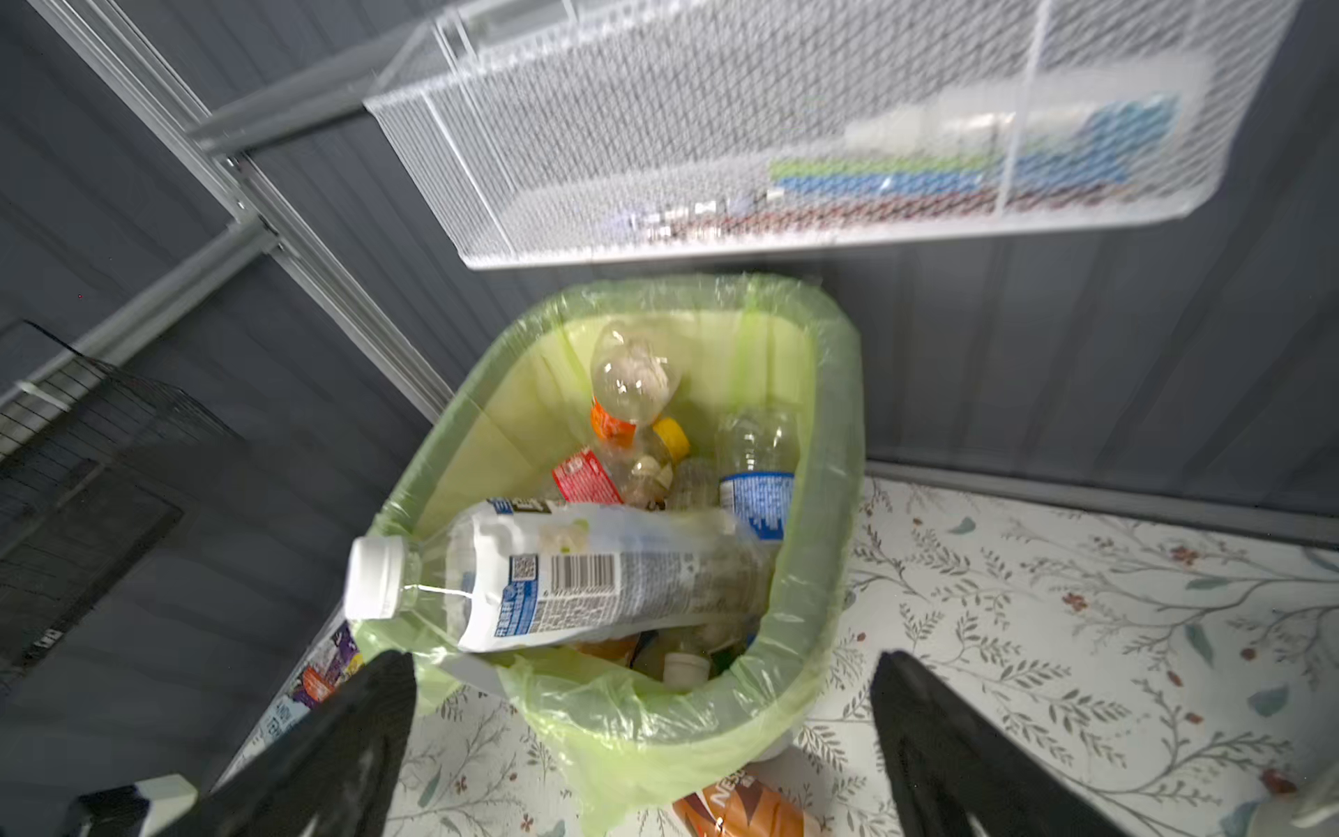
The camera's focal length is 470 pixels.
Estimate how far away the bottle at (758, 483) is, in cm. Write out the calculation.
Real size ≈ 9.4 cm
Edge pixels: (758, 409), (758, 535)
Apparent size = 535 - 409 = 126 px
Depth = focal length * real size / apparent size = 470 * 9.4 / 126 = 35.1 cm
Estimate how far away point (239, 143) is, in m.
0.50
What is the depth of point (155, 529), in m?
0.42
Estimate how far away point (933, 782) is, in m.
0.08
